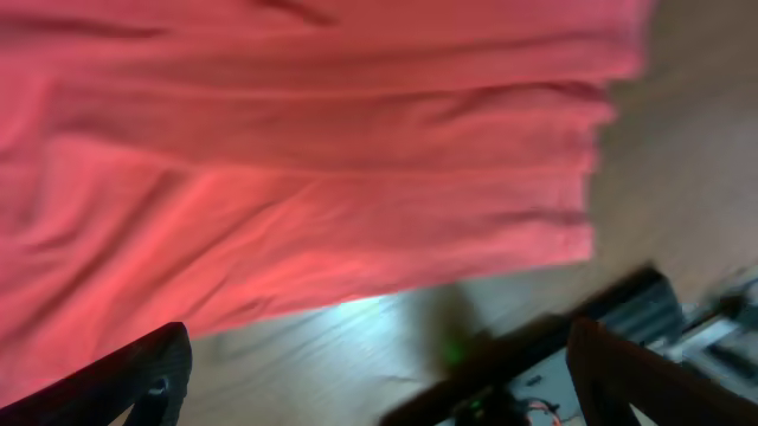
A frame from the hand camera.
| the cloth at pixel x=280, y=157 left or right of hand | left |
